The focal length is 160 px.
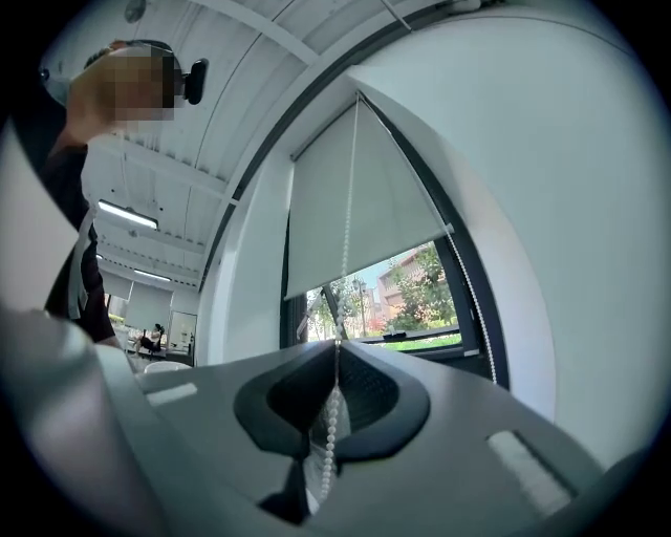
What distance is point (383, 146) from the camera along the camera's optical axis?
545 millimetres

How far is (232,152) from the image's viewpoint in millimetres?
1245

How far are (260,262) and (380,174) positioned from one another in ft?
2.086

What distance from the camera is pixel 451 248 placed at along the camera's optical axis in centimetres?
33.2

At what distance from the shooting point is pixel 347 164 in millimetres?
670

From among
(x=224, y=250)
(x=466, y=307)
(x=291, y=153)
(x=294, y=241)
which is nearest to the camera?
(x=466, y=307)

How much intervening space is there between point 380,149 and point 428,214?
15.16 inches

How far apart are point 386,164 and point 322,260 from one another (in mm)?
443

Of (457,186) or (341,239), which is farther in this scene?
(341,239)

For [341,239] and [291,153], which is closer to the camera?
[341,239]

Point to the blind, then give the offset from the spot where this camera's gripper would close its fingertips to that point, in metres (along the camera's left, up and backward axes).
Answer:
(404,198), offset (-0.205, 0.258, -0.337)

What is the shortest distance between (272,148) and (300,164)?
1.450ft

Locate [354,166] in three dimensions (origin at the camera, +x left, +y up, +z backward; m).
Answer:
(-0.070, 0.439, -0.632)

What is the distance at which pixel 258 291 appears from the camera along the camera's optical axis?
65.0 centimetres

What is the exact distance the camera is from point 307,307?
2.663 feet

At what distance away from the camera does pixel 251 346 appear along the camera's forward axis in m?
0.541

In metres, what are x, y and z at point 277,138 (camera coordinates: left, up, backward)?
(0.547, 1.124, -1.134)

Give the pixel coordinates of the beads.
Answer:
(348, 209)

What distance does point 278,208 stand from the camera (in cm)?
88.9
